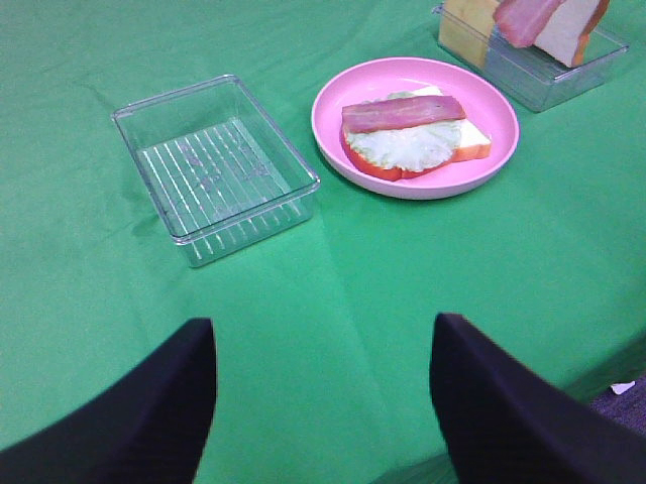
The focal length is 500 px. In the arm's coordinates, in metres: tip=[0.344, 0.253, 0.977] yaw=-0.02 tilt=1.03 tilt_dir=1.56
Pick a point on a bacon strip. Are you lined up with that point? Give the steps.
Bacon strip: at (398, 113)
Spot straight below the gripper: below the picture
Gap right in the picture ≈ 0.083 m
Gap up in the picture ≈ 0.356 m
Picture right, in the arm's axes = (cos(yaw), sin(yaw)) = (cos(-0.02), sin(-0.02)) = (1.000, -0.020)
Picture up, in the arm's axes = (-sin(yaw), cos(yaw)) = (0.020, 1.000)
Move = gap right * picture right + gap up * picture up = 0.083 * (1.000, -0.020) + 0.356 * (0.020, 1.000) = (0.090, 0.354) m
Target = tip + move = (0.344, 0.253) + (0.090, 0.354) = (0.434, 0.607) m
Length of the move = sqrt(0.090^2 + 0.354^2) = 0.365 m
Lined up (within 0.02 m)? 0.365 >= 0.02, so no
